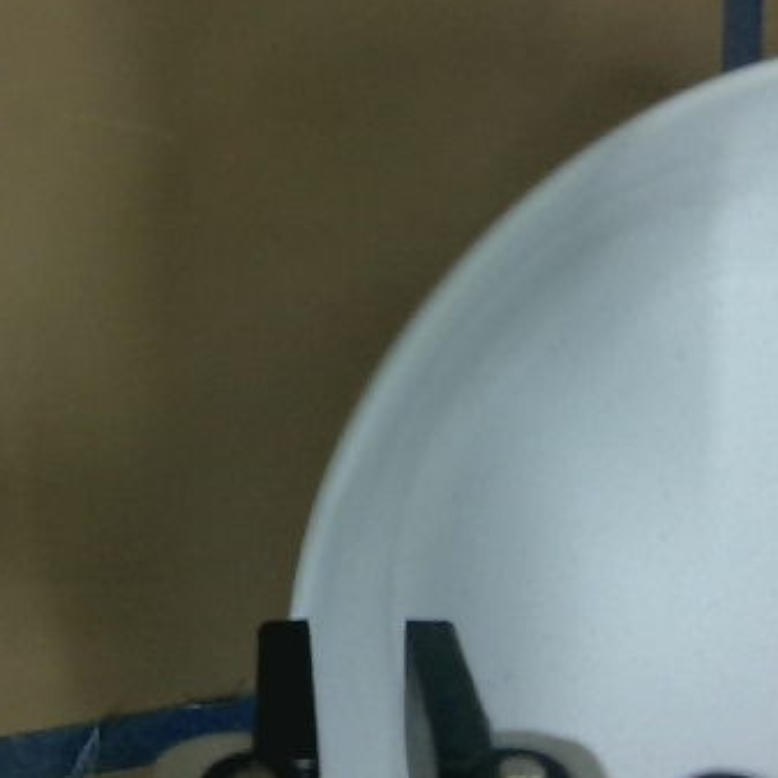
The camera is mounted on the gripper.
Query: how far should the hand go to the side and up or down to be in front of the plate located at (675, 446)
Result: Right by 6.7 cm, up by 2.4 cm
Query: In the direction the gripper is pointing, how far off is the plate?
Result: Roughly 5.5 cm
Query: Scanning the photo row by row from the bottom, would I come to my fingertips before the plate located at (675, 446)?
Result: Yes
